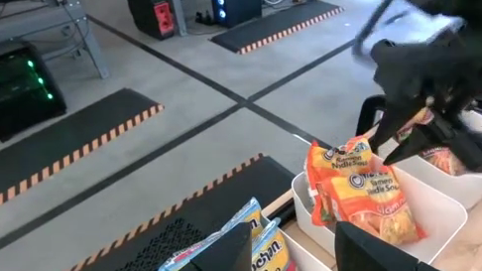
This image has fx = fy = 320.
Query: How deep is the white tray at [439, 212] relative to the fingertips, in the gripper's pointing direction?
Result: About 29.1cm along the axis.
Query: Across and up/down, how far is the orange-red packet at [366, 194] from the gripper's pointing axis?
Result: Shift 12.5cm right and 10.5cm down.
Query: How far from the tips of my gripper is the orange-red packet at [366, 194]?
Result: I'd put it at 33.8cm.
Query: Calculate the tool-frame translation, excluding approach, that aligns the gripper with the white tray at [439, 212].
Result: Go 22.5cm right and 13.1cm down.
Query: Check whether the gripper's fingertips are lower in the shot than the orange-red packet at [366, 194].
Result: Yes.
